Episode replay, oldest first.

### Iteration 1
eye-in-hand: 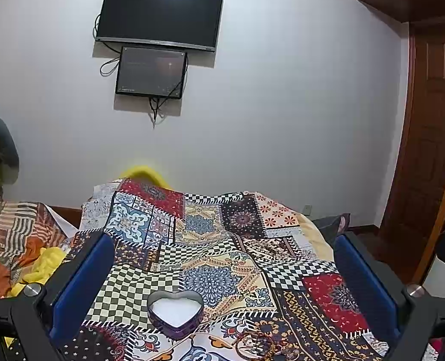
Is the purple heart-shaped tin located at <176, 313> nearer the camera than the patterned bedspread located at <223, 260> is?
Yes.
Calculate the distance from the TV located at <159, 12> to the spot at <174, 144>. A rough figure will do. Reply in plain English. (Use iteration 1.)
The segment joining the TV located at <159, 12> and the spot at <174, 144> has a length of 834 millimeters.
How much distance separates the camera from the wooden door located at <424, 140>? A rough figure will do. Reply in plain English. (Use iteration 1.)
The depth at the wooden door located at <424, 140> is 1655 millimeters.

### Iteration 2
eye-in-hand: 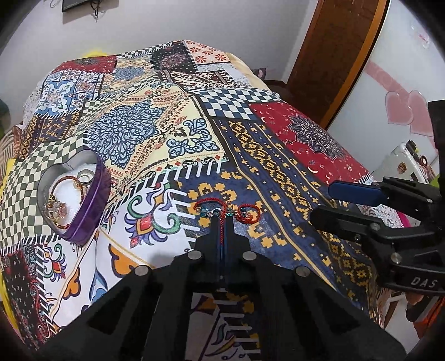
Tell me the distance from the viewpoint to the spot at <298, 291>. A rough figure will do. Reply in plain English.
From where the picture was taken, the spot at <298, 291> is about 55 millimeters away.
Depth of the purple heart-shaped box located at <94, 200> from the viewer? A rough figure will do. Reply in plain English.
The purple heart-shaped box located at <94, 200> appears at a camera distance of 132 millimeters.
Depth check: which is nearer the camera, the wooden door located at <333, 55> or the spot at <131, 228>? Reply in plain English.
Of the wooden door located at <333, 55> and the spot at <131, 228>, the lower depth value goes to the spot at <131, 228>.
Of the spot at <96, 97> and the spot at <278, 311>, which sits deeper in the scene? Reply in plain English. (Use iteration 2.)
For the spot at <96, 97> versus the spot at <278, 311>, the deeper object is the spot at <96, 97>.
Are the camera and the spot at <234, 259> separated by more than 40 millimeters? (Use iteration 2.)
Yes.
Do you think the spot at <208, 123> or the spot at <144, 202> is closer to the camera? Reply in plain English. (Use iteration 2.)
The nearer to the camera, of the spot at <208, 123> and the spot at <144, 202>, is the spot at <144, 202>.
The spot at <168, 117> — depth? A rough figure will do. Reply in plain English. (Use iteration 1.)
The estimated depth of the spot at <168, 117> from the camera is 1562 millimeters.
